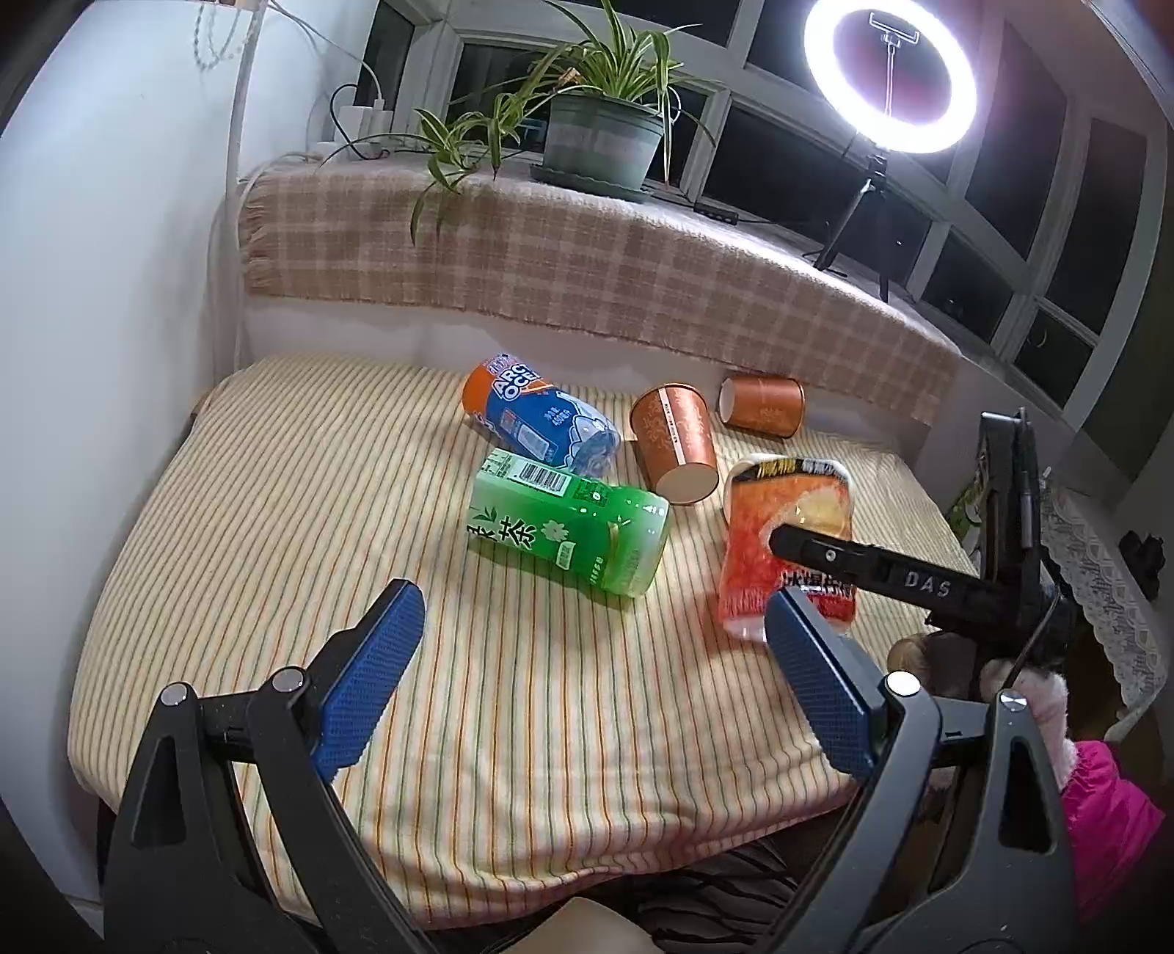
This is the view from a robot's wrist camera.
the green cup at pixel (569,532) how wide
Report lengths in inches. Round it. 2 inches
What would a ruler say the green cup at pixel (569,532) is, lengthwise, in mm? 118 millimeters
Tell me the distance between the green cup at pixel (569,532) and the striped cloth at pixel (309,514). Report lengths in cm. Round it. 18 centimeters
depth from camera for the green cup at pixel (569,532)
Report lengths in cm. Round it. 26 centimeters
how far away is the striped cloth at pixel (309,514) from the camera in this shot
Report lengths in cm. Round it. 27 centimeters
